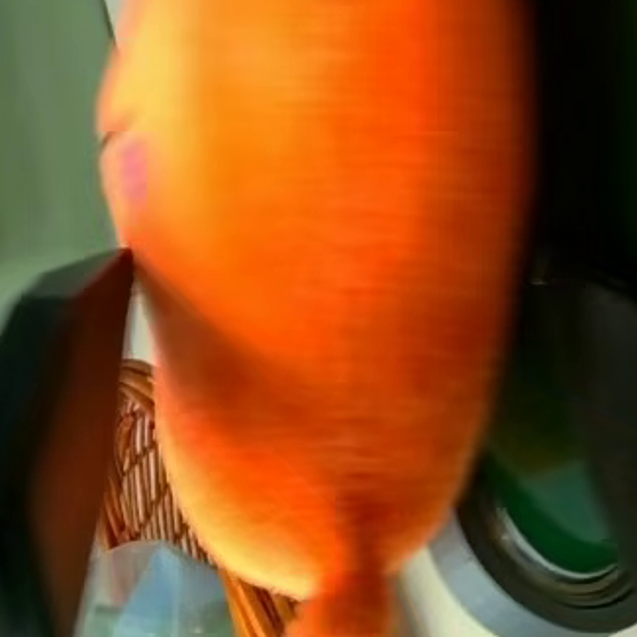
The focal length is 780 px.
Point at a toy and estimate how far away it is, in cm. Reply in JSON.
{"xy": [312, 204], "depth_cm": 8.1}
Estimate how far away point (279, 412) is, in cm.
8.5
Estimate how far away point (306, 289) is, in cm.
8.2
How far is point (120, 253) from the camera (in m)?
0.100
